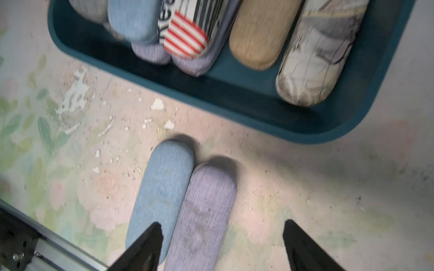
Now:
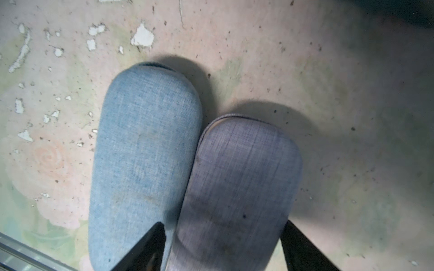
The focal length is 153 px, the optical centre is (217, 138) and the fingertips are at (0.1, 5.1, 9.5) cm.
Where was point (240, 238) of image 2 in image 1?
[207, 221]
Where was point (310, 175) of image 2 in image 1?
[249, 195]
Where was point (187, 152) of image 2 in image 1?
[186, 180]
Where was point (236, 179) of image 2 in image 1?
[206, 192]
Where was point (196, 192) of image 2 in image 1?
[188, 198]
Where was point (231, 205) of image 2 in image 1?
[203, 204]
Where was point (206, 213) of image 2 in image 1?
[192, 209]
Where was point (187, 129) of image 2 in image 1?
[186, 169]
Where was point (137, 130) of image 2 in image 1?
[164, 169]
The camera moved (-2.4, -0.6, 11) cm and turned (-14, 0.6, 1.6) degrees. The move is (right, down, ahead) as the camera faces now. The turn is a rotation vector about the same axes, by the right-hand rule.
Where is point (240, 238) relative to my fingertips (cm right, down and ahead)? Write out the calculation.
Match in image 1: (207, 221)
Lens distortion: small
Without the rotation = (207, 221) rotated by (14, -0.6, -1.6) degrees = (208, 178)
Shift in y = 178 − 238 = -60 px
Pixels from centre = 178 − 138 = 40 px
Depth = (focal length × move down − pixels from centre × move ahead) ÷ shift = (153 × (-0.6) − 40 × 11) ÷ (-60) = (-91.8 − 440) ÷ (-60) = -531.8 ÷ (-60) = 8.9 cm
Right of the camera ≈ 1.4 cm
Down from the camera ≈ 5.4 cm
From the fingertips = (right, down, depth) − fingertips = (1.4, 5.4, 8.9) − (0.1, 5.1, 9.5) = (1.3, 0.3, -0.6) cm
Between the fingers? yes
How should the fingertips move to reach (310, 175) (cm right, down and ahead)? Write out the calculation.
Match in image 1: (249, 195)
Lens distortion: small
Without the rotation = (249, 195) rotated by (14, -0.6, -1.6) degrees = (247, 154)
Shift in x = 247 − 310 = -63 px
Pixels from centre = 247 − 217 = 30 px
Depth = (focal length × move right − pixels from centre × move ahead) ÷ shift = (153 × (-2.4) − 30 × 11) ÷ (-63) = (-367.2 − 330) ÷ (-63) = -697.2 ÷ (-63) = 11.1 cm
Right of the camera ≈ 6.8 cm
Down from the camera ≈ 2.5 cm
From the fingertips = (right, down, depth) − fingertips = (6.8, 2.5, 11.1) − (0.1, 5.1, 9.5) = (6.7, -2.6, 1.6) cm
Between the fingers? no
